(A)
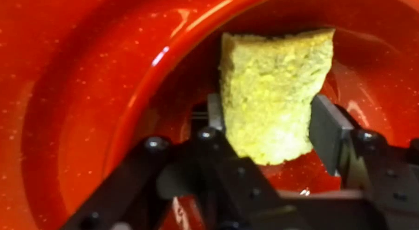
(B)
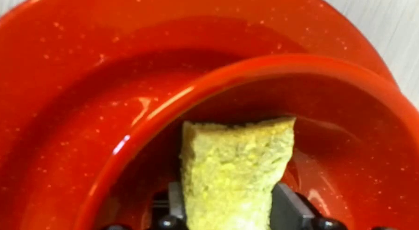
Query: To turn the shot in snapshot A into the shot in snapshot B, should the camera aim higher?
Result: Yes.
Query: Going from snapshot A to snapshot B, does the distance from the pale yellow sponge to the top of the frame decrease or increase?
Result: Increase.
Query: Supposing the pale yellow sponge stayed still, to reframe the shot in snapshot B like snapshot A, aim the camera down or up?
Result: Down.
